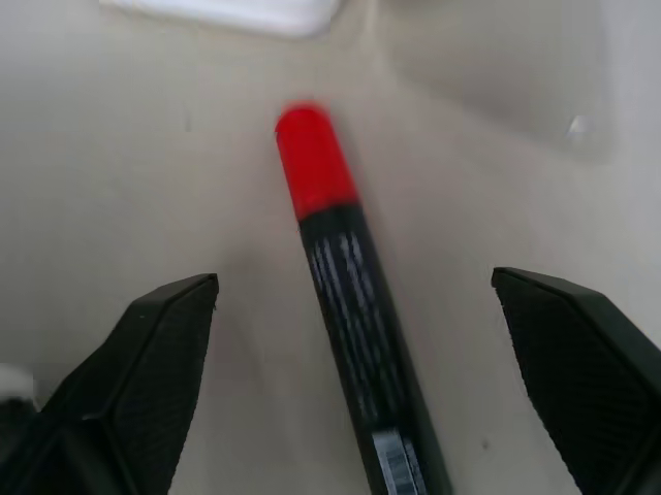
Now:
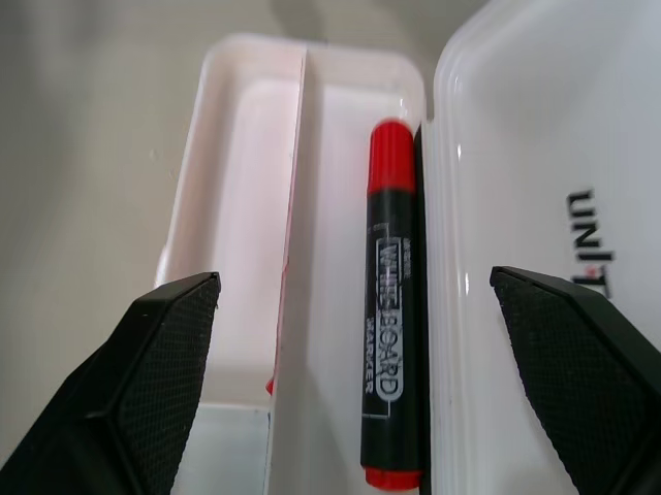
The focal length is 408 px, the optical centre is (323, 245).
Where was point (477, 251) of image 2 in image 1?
out of view
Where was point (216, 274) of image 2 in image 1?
on the gripper
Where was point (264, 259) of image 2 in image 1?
out of view
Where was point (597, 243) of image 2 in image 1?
out of view
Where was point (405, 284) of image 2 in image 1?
moved
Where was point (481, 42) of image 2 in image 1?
out of view
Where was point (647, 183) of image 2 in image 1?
out of view
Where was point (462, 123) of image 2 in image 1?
out of view
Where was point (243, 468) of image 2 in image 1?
out of view
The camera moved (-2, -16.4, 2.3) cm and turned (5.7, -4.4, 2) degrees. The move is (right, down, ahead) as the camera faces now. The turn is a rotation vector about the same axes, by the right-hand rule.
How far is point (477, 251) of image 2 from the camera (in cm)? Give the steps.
Match in image 1: out of view, so can't triangulate
Estimated depth ≈ 13.3 cm
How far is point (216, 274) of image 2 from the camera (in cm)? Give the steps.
Match in image 1: it moves with the camera, so can't triangulate
Estimated depth ≈ 10.0 cm
